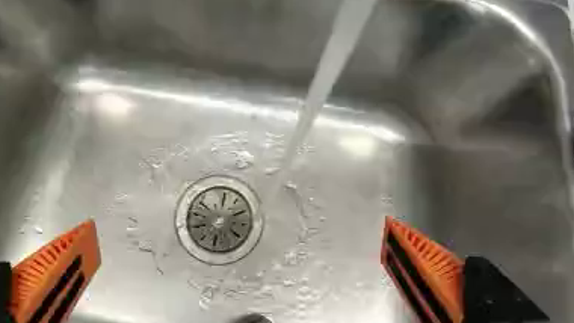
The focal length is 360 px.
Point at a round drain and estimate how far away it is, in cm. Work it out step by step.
Location: (218, 210)
Opposite edges: (175, 220), (262, 220)
Span in pixels = 262 - 175 = 87 px
Actual span ≈ 11.2 cm
Depth = focal length * actual span / span in pixels = 360 * 11.2 / 87 = 46.3 cm
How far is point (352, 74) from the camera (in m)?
0.43
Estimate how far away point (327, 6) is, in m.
0.35
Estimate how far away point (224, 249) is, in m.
0.46
